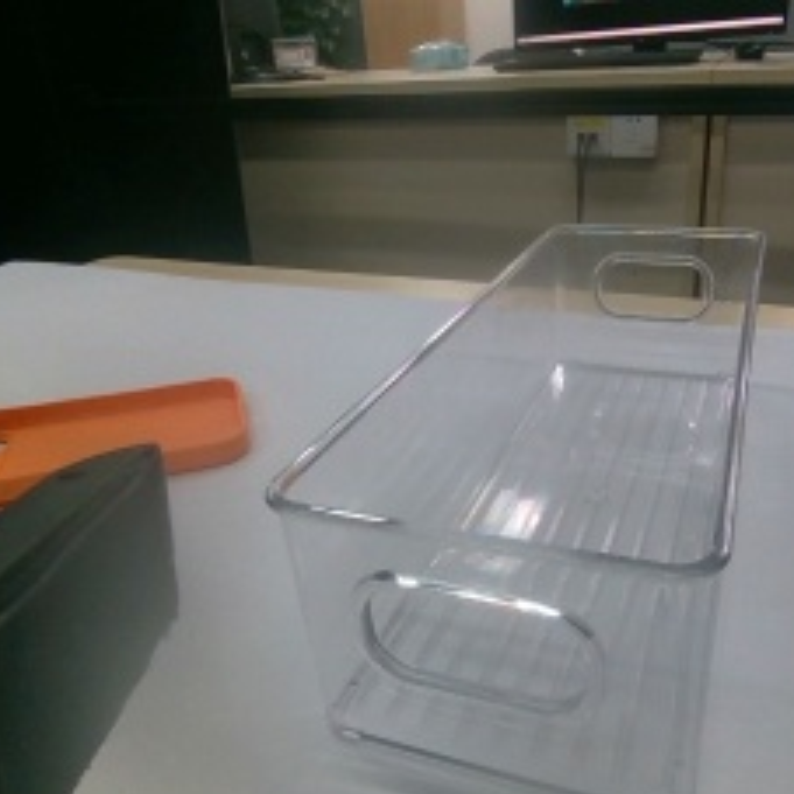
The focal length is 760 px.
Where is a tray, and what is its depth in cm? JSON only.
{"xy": [508, 505], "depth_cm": 28.9}
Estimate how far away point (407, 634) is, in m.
0.19
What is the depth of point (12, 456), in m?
0.35
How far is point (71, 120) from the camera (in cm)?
144.9
